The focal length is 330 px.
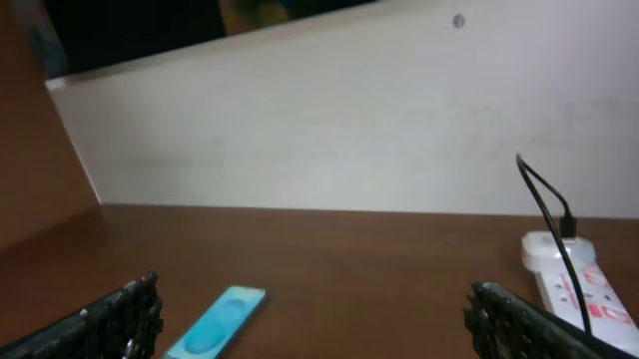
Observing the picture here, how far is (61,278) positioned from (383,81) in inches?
27.73

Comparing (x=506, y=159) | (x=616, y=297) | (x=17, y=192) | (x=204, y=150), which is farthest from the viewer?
(x=17, y=192)

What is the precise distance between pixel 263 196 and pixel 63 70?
2.328 feet

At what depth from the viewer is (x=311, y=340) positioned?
1.233ft

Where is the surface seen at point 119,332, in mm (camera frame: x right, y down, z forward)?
(-46, 36, 74)

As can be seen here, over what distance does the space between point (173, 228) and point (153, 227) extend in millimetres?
65

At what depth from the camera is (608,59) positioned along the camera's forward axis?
0.450 metres

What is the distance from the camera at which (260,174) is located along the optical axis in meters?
0.752

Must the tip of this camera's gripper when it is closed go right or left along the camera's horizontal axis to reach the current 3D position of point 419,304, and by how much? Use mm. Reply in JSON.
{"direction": "right", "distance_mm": 129}

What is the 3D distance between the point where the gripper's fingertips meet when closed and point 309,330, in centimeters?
33.2

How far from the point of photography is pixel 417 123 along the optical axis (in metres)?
0.581

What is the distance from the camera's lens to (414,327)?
37.0 cm

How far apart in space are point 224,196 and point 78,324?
0.778 meters

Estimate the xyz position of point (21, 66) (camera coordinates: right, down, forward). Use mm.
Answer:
(-813, -310, 885)

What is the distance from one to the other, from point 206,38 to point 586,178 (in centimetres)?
74.9

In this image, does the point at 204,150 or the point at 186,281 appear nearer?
the point at 186,281

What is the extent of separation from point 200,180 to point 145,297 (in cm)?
79.1

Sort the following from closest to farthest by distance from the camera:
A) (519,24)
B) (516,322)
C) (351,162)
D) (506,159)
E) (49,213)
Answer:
(516,322) → (519,24) → (506,159) → (351,162) → (49,213)

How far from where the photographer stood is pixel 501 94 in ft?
1.690

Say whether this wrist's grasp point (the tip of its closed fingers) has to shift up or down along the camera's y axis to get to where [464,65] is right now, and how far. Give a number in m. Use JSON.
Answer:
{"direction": "up", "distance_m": 0.219}

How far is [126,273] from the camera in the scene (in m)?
0.588

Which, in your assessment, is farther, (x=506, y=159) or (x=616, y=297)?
(x=506, y=159)

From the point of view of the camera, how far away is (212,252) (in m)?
0.611

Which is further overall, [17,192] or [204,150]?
[17,192]

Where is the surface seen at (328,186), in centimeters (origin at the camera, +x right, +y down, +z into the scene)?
(2.6, 1.8, 69.5)

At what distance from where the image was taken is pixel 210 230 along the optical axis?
70.5 cm

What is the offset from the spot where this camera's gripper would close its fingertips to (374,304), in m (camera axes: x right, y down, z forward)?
(0.075, 0.127, 0.320)
